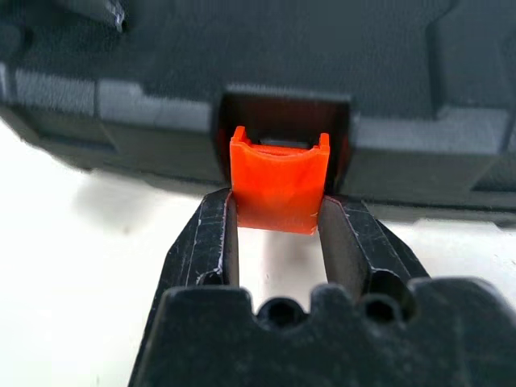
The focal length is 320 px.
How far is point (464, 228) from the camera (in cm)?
13.0
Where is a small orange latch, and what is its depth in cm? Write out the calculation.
Pixel: (276, 181)
Endpoints: (231, 177), (324, 184)
Size in pixels = sqrt((324 - 231)**2 + (184 - 177)**2) = 93 px
Physical size ~ 2.9 cm
Distance = focal length * physical size / size in pixels = 320 * 2.9 / 93 = 10.0 cm
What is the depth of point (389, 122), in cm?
8.4
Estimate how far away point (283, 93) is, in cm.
9.0
